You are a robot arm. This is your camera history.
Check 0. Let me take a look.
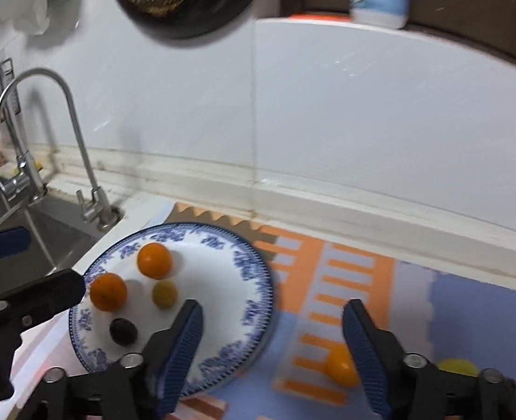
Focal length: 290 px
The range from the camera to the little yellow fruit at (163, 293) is 0.254 metres.
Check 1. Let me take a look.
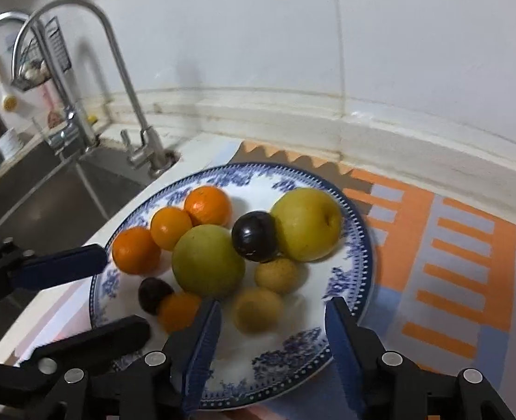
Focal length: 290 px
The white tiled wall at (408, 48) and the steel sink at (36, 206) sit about 0.574 metres from each other.
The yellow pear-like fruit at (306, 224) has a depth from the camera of 0.168 metres.
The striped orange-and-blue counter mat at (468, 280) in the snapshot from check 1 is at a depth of 0.155 metres.
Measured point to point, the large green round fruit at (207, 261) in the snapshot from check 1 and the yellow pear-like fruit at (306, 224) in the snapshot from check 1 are 0.063 metres apart.
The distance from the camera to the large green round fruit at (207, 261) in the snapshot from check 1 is 0.164 metres.
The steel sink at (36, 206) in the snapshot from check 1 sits 0.401 metres from the camera.
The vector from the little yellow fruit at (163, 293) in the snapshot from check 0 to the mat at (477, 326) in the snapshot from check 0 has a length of 0.325 metres.
